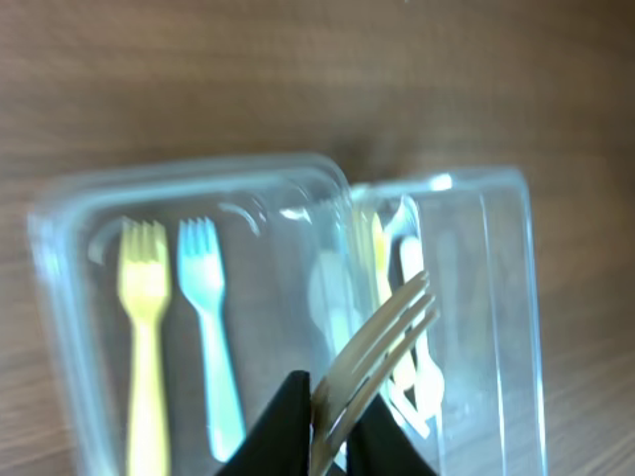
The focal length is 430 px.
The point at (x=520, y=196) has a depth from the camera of 41.8 centimetres.
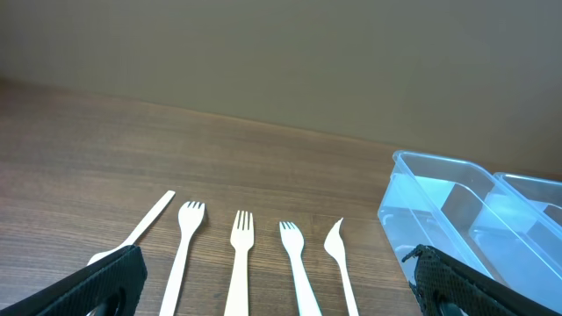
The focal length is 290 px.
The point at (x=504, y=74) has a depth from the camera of 56.3 centimetres.
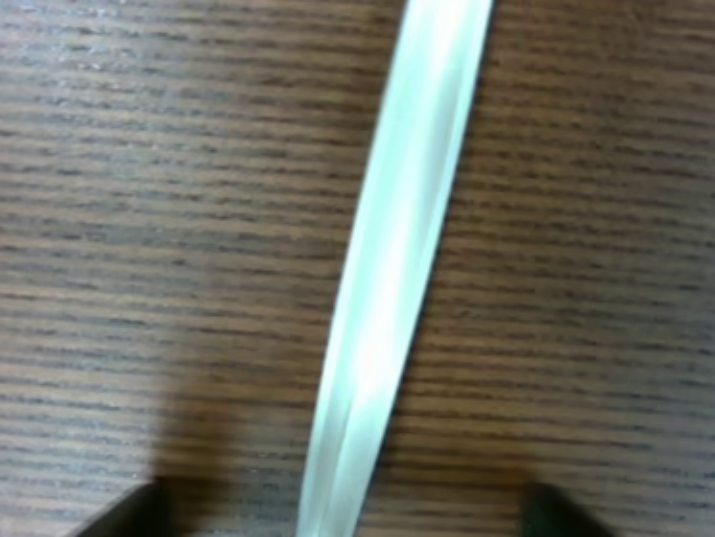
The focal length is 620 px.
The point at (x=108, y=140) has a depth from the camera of 8.3 centimetres.
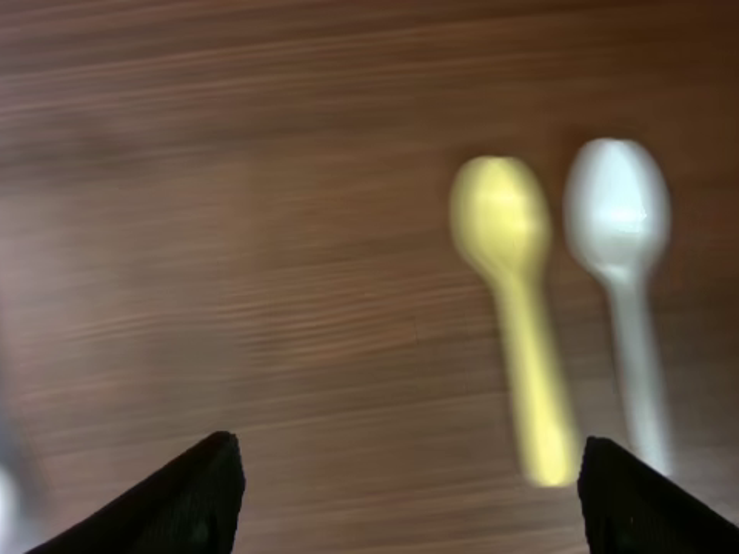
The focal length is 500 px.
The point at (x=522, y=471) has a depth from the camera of 24.0 centimetres.
